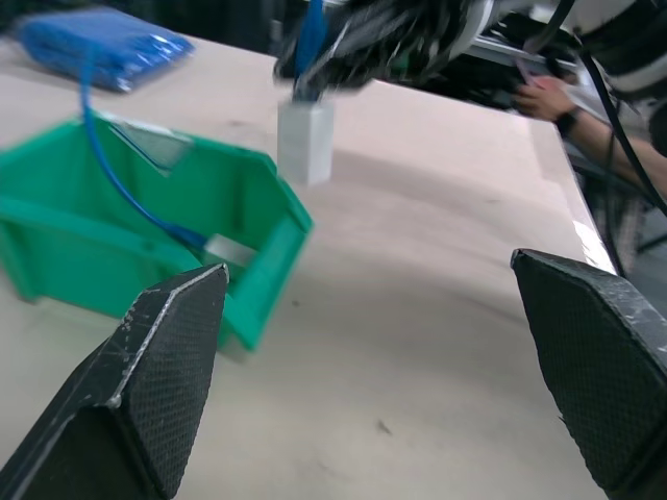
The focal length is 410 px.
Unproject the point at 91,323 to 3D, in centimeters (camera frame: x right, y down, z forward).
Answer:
(-14.4, 4.3, 24.2)

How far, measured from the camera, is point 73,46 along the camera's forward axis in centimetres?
47.9

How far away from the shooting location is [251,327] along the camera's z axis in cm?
21.8

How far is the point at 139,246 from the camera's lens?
19.9 cm

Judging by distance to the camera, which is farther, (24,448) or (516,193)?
(516,193)

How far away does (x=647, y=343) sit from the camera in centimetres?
6.1

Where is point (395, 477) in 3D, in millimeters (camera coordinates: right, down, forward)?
(29, 108, 194)

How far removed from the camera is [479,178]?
0.46 m

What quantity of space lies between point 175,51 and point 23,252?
1.395ft

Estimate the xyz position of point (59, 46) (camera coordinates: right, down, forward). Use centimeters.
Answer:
(-32.5, -24.4, 48.2)

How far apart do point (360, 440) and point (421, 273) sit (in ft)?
0.47

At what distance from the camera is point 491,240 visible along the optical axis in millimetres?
365

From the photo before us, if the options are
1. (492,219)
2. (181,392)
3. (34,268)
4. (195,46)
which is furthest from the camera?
(195,46)

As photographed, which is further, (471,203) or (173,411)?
(471,203)

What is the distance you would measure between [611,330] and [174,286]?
75mm

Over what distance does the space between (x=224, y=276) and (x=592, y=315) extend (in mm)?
76

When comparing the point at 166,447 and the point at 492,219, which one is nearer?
the point at 166,447

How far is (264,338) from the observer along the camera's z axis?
251 millimetres

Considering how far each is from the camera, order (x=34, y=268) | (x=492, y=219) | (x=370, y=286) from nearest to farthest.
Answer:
(x=34, y=268) < (x=370, y=286) < (x=492, y=219)

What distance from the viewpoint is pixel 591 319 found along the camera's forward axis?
70 millimetres

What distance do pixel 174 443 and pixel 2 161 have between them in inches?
9.00

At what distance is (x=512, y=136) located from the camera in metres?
0.57

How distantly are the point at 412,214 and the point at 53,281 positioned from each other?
281 millimetres
